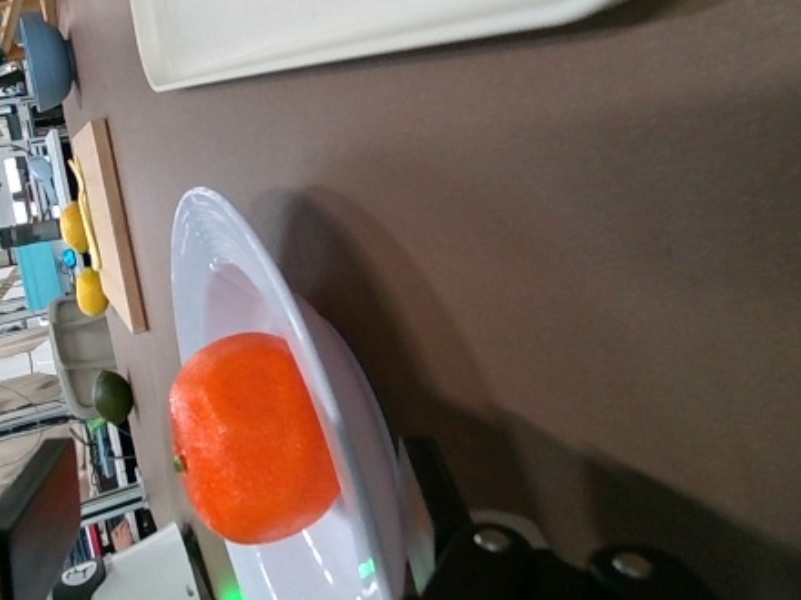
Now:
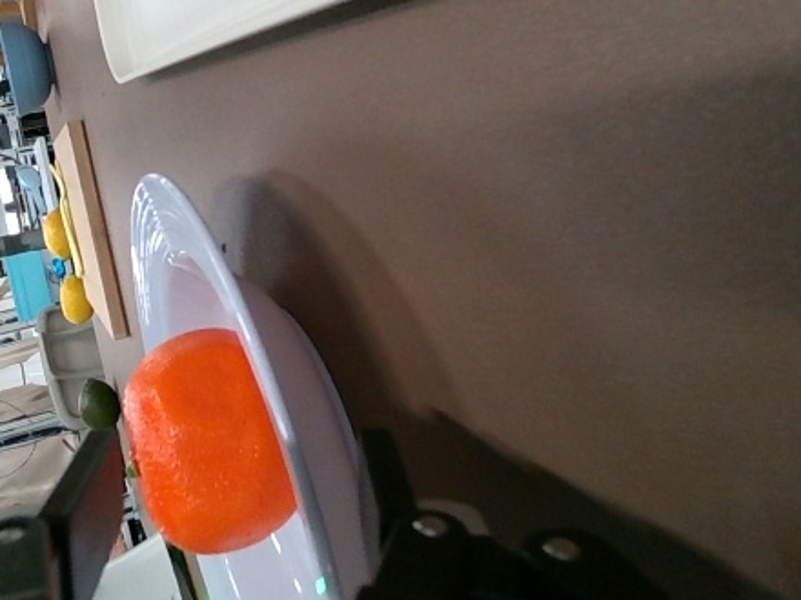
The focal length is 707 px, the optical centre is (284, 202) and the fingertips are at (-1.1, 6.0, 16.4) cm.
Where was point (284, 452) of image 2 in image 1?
[332, 452]
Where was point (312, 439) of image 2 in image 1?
[362, 440]
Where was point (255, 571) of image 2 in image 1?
[286, 562]
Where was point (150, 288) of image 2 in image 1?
[188, 292]
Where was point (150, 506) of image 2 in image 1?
[196, 498]
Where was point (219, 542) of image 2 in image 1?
[260, 533]
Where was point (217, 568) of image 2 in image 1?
[248, 558]
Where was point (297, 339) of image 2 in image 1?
[337, 343]
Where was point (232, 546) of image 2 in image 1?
[272, 537]
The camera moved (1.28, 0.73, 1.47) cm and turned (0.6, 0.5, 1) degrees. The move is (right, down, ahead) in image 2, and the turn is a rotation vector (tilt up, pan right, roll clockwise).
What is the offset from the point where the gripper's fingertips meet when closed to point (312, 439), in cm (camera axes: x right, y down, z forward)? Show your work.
Match in image 1: (362, 440)
Lens distortion: small
Without the rotation = (362, 440) rotated by (-0.6, -0.5, -1) degrees = (360, 447)
Shift in x = 360 − 312 = 48 px
Pixels from centre = 360 − 284 = 76 px
Depth = (focal length × move right − pixels from centre × move ahead) ÷ shift = (707 × 1.28 − 76 × 1.47) ÷ 48 = (904.96 − 111.72) ÷ 48 = 793.24 ÷ 48 = 16.5 cm
Right of the camera = (x − centre x) × depth ÷ focal length = (312 − 284) × 16.5 ÷ 707 = 0.7 cm
Down from the camera = (y − centre y) × depth ÷ focal length = (439 − 202) × 16.5 ÷ 707 = 5.5 cm
From the fingertips = (right, down, depth) − fingertips = (0.7, 5.5, 16.5) − (-1.1, 6.0, 16.4) = (1.8, -0.5, 0.1) cm
Between the fingers? yes
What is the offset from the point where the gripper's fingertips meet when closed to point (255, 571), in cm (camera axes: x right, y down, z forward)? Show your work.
Match in image 1: (286, 562)
Lens distortion: small
Without the rotation = (286, 562) rotated by (-0.6, -0.5, -1) degrees = (286, 571)
Shift in x = 286 − 255 = 31 px
Pixels from centre = 286 − 284 = 2 px
Depth = (focal length × move right − pixels from centre × move ahead) ÷ shift = (707 × 1.28 − 2 × 1.47) ÷ 31 = (904.96 − 2.94) ÷ 31 = 902.02 ÷ 31 = 29.1 cm
Right of the camera ≈ -1.2 cm
Down from the camera ≈ 15.4 cm
From the fingertips = (right, down, depth) − fingertips = (-1.2, 15.4, 29.1) − (-1.1, 6.0, 16.4) = (-0.1, 9.4, 12.7) cm
Between the fingers? no
